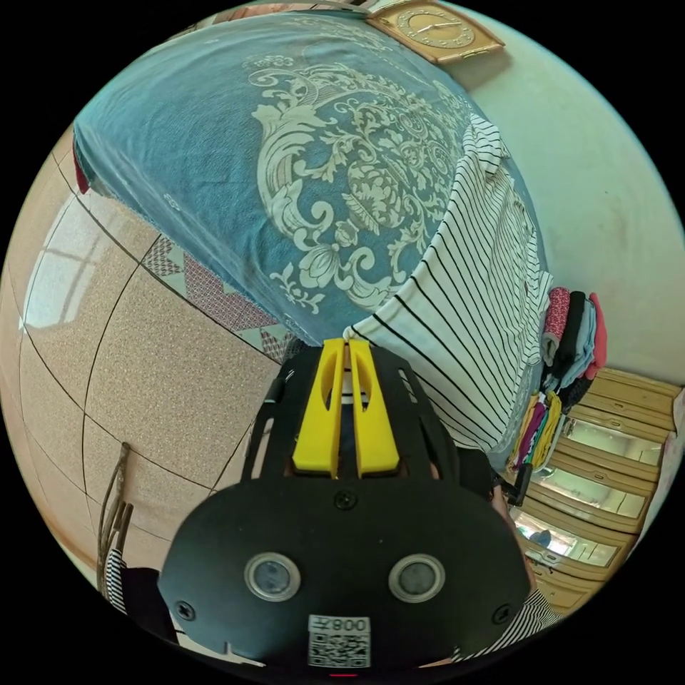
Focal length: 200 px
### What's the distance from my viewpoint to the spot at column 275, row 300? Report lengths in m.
I'd estimate 0.256 m.

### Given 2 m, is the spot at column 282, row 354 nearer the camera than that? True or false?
True.

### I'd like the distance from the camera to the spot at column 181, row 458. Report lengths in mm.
I'd say 593 mm.

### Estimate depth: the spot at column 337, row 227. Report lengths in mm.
The camera is 153 mm from the spot at column 337, row 227.

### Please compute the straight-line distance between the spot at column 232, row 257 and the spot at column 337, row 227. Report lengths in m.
I'd say 0.113 m.

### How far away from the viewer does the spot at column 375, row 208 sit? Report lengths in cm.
Close to 16.5 cm.

